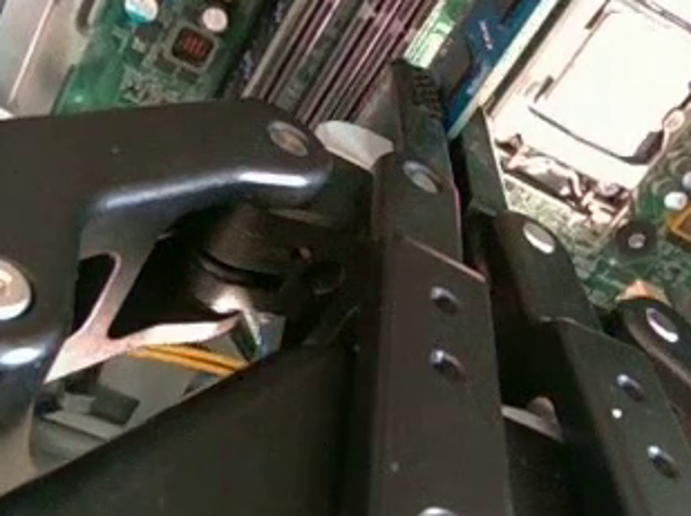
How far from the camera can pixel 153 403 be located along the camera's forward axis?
0.975 feet

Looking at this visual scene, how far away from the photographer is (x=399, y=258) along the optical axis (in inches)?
3.97

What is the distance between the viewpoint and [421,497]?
0.234ft

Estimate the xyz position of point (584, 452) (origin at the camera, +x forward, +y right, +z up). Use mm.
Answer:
(90, 24, -19)

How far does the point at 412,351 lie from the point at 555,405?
2.1 centimetres

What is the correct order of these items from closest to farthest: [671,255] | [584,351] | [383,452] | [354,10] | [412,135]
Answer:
[383,452] → [584,351] → [412,135] → [354,10] → [671,255]

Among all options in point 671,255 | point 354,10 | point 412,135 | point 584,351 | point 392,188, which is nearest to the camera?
point 584,351

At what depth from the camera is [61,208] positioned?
0.085 meters

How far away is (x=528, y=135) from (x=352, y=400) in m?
0.151

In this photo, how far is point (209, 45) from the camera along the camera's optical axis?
204 mm

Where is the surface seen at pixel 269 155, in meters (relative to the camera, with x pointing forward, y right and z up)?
(0.113, -0.010, 0.013)

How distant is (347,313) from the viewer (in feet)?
0.333

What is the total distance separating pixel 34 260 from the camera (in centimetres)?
7.8

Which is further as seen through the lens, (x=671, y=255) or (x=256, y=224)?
(x=671, y=255)

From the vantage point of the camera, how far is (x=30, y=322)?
73 millimetres

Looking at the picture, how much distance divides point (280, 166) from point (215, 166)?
0.012 meters

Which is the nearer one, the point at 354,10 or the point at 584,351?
the point at 584,351

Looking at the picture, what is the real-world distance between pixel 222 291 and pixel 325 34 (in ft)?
0.348

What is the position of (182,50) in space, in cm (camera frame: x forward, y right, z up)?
(20.6, -3.8, 4.9)

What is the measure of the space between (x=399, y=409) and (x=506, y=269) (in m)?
0.046

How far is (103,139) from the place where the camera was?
3.85 inches

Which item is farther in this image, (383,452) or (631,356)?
(631,356)

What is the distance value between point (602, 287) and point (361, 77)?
99mm
